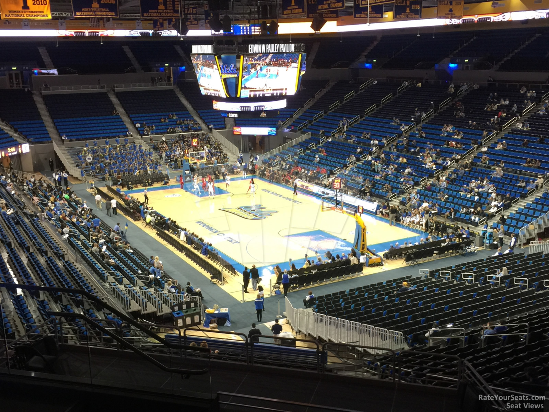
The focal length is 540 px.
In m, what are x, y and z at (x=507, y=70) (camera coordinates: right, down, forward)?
(18.07, -10.50, 41.56)

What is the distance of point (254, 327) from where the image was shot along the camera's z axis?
593 inches

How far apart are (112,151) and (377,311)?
3346 cm

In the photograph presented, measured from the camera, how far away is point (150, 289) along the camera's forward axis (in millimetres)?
18500

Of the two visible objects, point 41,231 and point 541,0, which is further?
point 541,0

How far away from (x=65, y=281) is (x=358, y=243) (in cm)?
1316

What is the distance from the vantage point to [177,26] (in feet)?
121

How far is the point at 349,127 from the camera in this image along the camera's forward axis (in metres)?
45.4

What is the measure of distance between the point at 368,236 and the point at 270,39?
3579cm

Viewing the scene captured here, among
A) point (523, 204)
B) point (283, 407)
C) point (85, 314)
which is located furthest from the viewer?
point (523, 204)

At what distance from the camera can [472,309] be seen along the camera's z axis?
52.7 ft

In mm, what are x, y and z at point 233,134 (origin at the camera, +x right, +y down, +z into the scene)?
(-3862, -6796, 50875)

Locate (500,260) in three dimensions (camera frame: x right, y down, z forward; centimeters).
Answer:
(901, 216, 2139)

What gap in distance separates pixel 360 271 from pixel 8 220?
1540cm

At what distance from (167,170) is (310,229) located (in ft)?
59.9

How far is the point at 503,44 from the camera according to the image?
44.0 m

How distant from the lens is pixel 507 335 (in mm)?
12859

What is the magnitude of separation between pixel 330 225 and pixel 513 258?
35.4 ft

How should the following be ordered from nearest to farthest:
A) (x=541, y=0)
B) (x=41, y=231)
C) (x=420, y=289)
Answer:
(x=420, y=289), (x=41, y=231), (x=541, y=0)

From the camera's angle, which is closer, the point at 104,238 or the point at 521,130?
the point at 104,238

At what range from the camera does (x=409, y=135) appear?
131 ft

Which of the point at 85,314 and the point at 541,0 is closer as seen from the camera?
the point at 85,314

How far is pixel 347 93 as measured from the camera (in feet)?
170
